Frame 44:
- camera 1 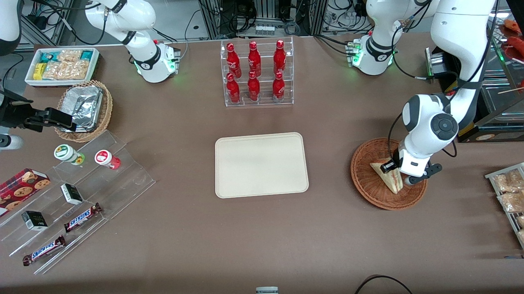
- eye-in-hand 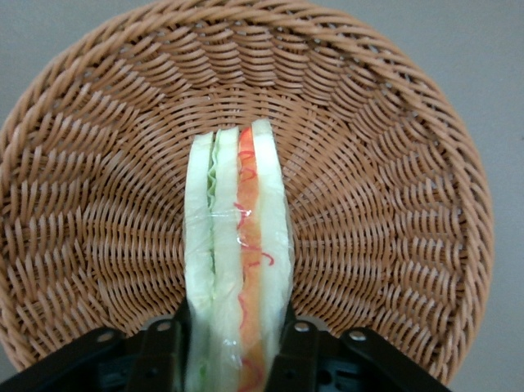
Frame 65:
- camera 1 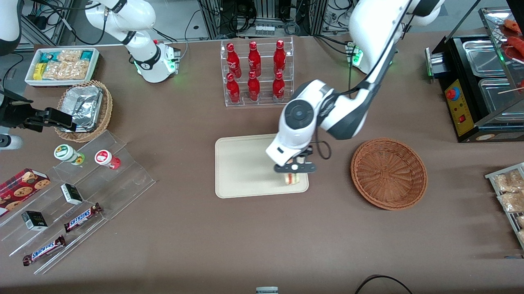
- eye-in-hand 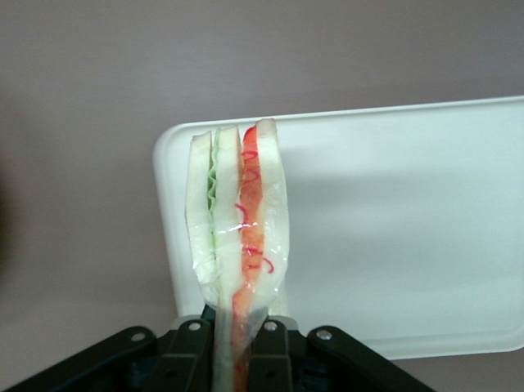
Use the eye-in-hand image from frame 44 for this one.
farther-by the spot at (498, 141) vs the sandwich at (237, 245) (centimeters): 8.6
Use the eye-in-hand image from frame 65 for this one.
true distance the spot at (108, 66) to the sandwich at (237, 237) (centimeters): 25.1
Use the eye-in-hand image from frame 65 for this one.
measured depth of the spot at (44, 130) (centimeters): 30.2
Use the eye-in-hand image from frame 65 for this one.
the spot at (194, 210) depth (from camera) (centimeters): 13.3
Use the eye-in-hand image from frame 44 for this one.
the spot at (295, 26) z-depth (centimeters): 16.0
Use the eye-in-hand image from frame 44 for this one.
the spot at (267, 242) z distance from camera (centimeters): 14.1
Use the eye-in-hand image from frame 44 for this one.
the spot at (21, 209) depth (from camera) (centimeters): 18.8
